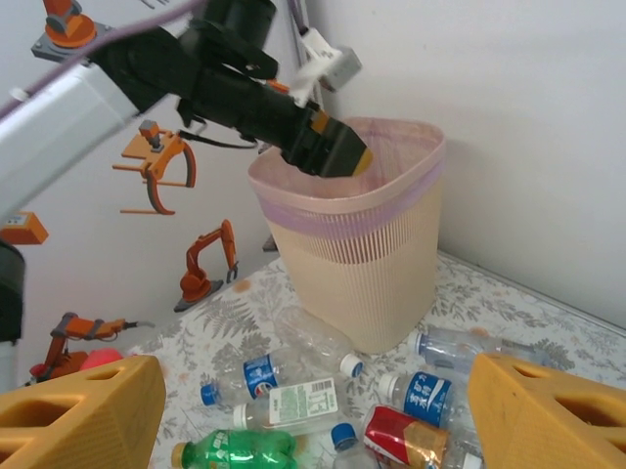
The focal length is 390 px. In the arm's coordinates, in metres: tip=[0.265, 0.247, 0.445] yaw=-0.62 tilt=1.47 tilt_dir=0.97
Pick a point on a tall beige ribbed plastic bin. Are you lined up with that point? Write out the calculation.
Tall beige ribbed plastic bin: at (357, 264)
Going straight down, the gripper lands: below the picture
Error right in the picture ≈ 0.017 m
Error up in the picture ≈ 0.343 m
Picture right, in the arm's axes = (cos(yaw), sin(yaw)) = (cos(-0.62), sin(-0.62)) = (0.814, -0.581)
Picture up, in the arm's axes = (-sin(yaw), cos(yaw)) = (0.581, 0.814)
Move = error right · picture right + error up · picture up = 0.017 · (0.814, -0.581) + 0.343 · (0.581, 0.814) = (0.213, 0.269) m
Goal = tip + move = (0.265, 0.247) + (0.213, 0.269) = (0.478, 0.516) m
Length of the move = √(0.213² + 0.269²) = 0.343 m
Lined up (within 0.02 m)? 0.343 ≥ 0.02, so no
